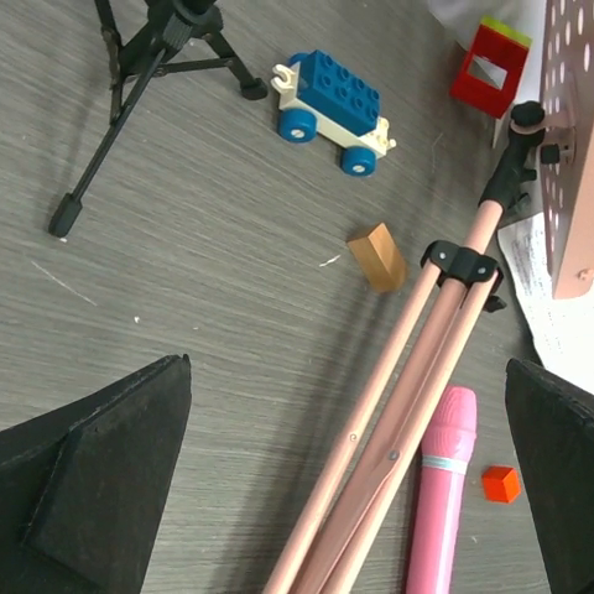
(1) Spin the picture a full turn in its own plane. Which side of the wooden block near x=375, y=250 is the orange block near x=499, y=477 on then, left or right?
Solution: right
(2) If the blue brick near x=334, y=92 and the orange block near x=499, y=477 traded places, would the orange block near x=499, y=477 end up to the right or left of the blue brick near x=334, y=92?
Solution: left
